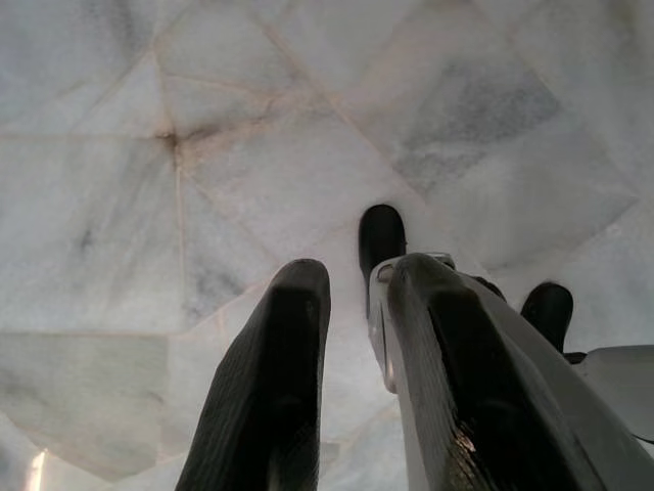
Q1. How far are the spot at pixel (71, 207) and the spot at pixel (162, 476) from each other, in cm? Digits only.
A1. 47.6

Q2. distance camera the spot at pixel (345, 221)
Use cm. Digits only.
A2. 65.4

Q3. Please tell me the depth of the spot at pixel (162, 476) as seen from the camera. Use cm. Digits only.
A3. 70.2

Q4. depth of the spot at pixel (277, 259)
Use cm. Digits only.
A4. 66.3

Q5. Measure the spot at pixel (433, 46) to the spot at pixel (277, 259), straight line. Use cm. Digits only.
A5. 40.5

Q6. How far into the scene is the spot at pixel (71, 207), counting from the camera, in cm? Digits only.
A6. 67.4

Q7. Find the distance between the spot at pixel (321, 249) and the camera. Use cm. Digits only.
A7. 65.9

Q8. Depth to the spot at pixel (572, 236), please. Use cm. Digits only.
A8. 64.2

